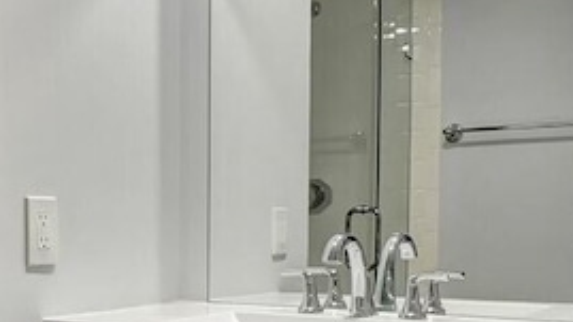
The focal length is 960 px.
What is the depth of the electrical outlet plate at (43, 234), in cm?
180.7
